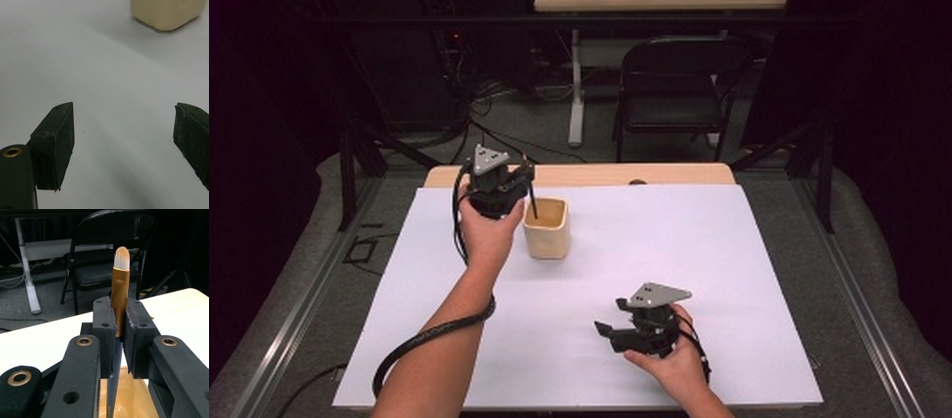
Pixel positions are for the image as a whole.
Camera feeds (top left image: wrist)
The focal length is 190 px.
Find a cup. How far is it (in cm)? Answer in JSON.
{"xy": [167, 13], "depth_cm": 22.0}
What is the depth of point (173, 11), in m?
0.22
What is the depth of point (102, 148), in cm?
15.8
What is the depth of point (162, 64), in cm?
21.1
